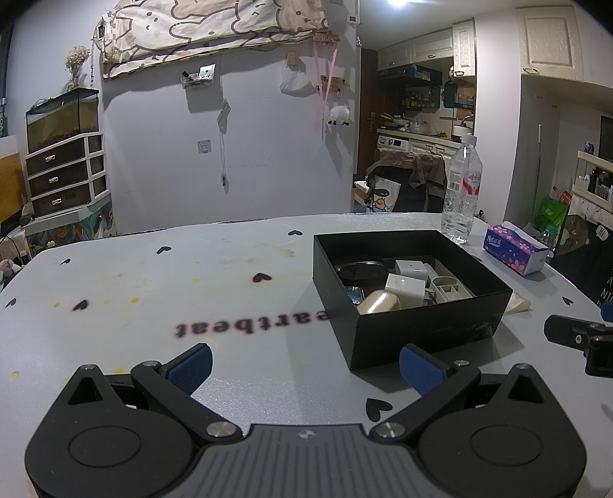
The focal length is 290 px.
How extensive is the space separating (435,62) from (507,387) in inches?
113.77

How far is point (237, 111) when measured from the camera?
0.99 meters

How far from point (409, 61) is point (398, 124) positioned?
0.75 meters

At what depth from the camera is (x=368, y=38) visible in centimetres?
212.0

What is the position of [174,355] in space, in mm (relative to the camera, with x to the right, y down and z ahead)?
(-136, 79, 269)

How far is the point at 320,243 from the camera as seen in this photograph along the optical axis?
371 mm

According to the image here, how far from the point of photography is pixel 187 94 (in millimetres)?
898

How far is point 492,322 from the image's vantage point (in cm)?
27.2

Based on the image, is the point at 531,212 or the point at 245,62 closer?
the point at 245,62

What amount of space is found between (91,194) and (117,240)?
0.56m

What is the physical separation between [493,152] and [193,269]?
1896 mm

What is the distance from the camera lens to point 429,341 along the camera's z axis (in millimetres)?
257

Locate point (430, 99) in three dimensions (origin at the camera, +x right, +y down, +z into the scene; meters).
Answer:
(1.344, -1.938, 2.419)

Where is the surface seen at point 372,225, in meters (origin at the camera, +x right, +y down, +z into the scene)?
(0.140, -0.112, 0.579)

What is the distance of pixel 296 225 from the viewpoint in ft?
1.89

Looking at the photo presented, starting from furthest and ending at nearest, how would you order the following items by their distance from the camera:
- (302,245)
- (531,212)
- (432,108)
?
1. (432,108)
2. (531,212)
3. (302,245)

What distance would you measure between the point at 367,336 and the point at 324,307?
112 millimetres

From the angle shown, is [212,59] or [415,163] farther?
[415,163]

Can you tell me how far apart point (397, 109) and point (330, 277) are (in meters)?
3.50

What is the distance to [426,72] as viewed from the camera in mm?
2120

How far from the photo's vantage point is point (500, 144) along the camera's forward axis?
4.393 feet

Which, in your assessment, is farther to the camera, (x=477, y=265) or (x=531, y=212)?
(x=531, y=212)

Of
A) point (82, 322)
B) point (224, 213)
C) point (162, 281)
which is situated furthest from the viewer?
point (224, 213)
